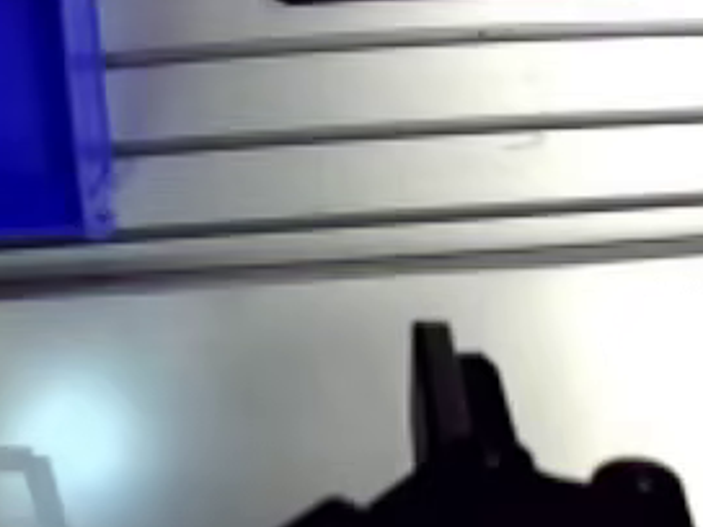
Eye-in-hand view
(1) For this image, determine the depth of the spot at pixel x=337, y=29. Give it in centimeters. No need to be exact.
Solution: approximately 50cm
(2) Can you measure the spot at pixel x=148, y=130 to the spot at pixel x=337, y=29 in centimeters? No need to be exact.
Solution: approximately 11cm
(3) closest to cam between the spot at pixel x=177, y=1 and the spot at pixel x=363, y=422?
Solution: the spot at pixel x=177, y=1
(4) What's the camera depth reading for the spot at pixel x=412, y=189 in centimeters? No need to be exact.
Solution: approximately 54cm
